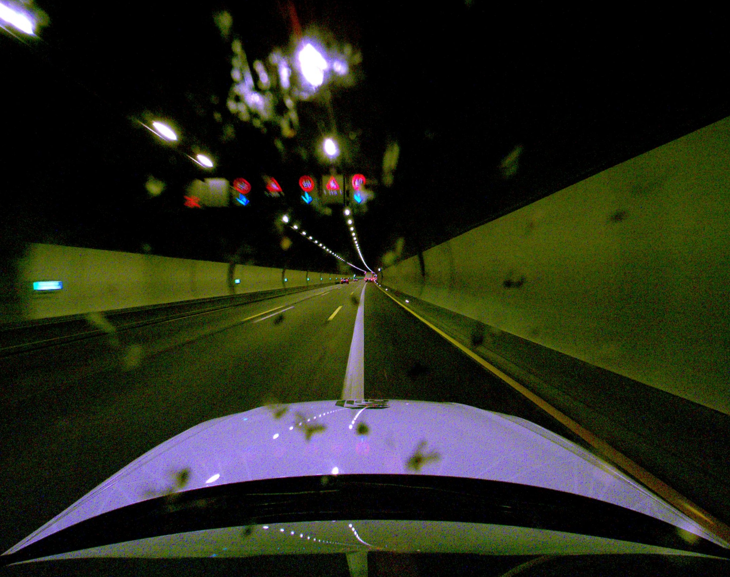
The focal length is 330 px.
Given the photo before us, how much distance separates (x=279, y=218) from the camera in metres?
31.7

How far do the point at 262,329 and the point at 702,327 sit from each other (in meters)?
9.33

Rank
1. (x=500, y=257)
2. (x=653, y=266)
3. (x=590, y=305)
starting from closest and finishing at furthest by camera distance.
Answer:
(x=653, y=266) < (x=590, y=305) < (x=500, y=257)

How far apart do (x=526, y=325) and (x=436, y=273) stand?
10.1 m

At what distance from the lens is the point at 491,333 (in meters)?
8.04

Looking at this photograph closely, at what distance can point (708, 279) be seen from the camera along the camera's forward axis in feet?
12.2

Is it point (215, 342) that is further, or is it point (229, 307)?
point (229, 307)

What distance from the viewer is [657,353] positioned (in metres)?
4.21

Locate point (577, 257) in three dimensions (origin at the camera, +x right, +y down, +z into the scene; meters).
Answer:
(3.83, -0.56, 5.96)

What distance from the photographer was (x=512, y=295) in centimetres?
844

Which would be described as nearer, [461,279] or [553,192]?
[553,192]

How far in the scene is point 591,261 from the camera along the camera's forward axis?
5618mm

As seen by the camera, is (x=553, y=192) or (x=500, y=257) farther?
(x=500, y=257)

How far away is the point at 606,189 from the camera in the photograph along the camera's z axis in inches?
199

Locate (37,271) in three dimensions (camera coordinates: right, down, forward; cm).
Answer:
(-1300, -67, 1261)

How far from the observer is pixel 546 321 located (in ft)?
22.0

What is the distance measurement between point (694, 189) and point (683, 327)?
1.58 metres

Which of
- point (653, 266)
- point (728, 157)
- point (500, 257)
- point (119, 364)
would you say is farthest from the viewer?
point (500, 257)

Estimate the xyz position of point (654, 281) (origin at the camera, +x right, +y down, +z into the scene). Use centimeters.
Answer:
(382, -10, 441)

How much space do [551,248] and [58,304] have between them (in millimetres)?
18051

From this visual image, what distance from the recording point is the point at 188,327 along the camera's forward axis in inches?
419

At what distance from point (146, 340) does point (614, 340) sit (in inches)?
396

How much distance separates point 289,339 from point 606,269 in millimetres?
6747
